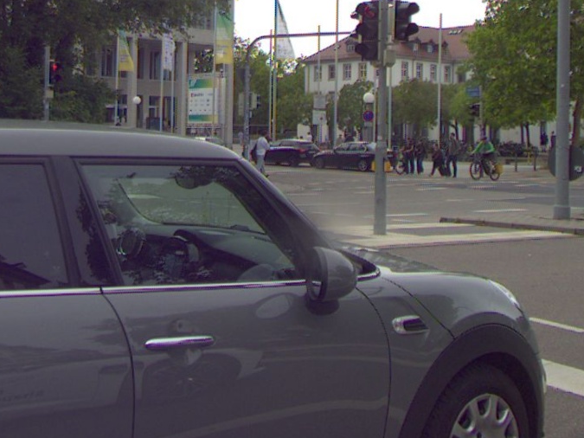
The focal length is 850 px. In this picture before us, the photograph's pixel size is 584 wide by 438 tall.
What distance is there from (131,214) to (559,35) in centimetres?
4625

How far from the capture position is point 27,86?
2714 centimetres

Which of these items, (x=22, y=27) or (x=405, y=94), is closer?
(x=22, y=27)

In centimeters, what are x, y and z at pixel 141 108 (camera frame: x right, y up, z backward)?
(-1375, 956, -7703)

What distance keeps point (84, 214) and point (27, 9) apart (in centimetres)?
3249

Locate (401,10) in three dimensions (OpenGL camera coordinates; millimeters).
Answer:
(1480, 2806, -12346)

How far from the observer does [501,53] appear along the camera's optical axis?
44.4 m

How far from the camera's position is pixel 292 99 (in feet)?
250

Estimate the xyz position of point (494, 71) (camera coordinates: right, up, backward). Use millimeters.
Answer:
(9405, 6925, -43710)

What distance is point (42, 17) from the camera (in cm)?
3238

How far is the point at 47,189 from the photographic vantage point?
2.38m

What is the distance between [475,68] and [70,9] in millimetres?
23823

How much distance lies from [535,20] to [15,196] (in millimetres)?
44912

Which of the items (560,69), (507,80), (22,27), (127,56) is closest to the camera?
(22,27)

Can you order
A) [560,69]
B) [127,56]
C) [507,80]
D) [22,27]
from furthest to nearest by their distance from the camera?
1. [127,56]
2. [560,69]
3. [507,80]
4. [22,27]

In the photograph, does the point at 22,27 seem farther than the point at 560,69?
No

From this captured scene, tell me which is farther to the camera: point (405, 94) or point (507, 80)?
point (405, 94)

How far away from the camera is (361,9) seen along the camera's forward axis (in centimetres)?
1196

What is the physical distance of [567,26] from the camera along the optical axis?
1800 inches

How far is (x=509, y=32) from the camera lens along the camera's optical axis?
44.9 metres

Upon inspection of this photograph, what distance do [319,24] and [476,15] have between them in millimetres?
16619

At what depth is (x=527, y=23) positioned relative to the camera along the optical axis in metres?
45.1

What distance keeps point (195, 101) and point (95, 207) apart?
55461mm
